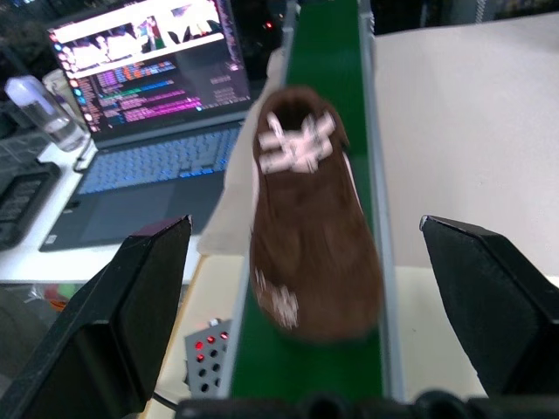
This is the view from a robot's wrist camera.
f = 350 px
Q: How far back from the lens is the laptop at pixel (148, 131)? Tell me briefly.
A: 60.3cm.
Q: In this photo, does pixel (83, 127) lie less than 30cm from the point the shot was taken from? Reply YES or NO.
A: NO.
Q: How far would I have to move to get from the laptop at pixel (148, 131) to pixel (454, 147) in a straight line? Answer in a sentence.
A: It comes to 48.8cm.
